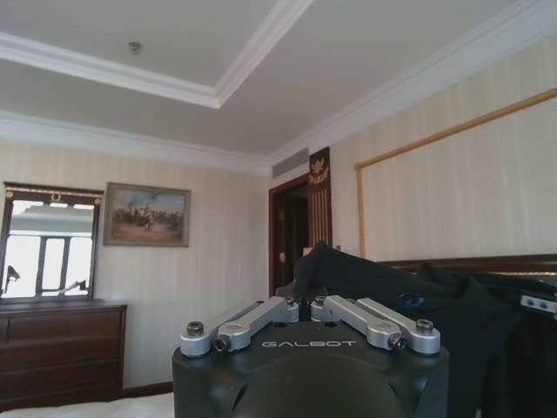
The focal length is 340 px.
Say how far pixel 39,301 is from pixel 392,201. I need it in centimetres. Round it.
290
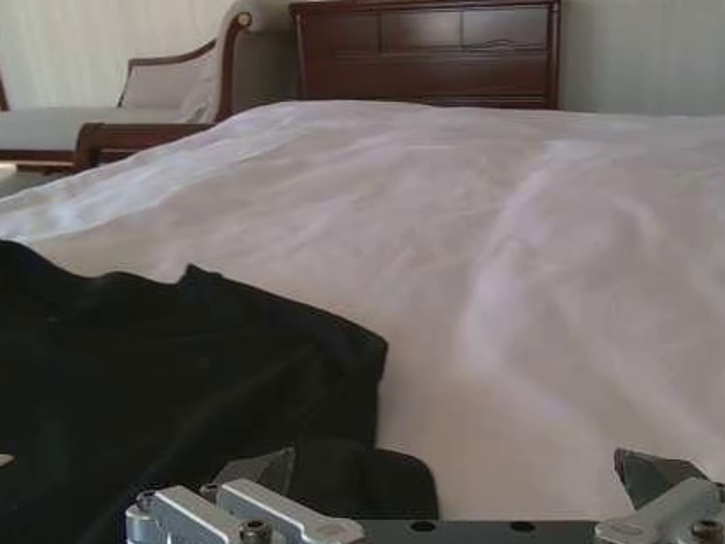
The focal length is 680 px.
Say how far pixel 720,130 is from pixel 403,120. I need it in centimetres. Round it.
53
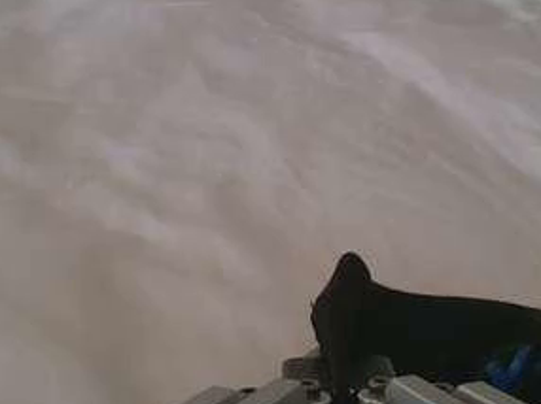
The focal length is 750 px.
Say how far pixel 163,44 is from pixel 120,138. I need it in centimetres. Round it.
22
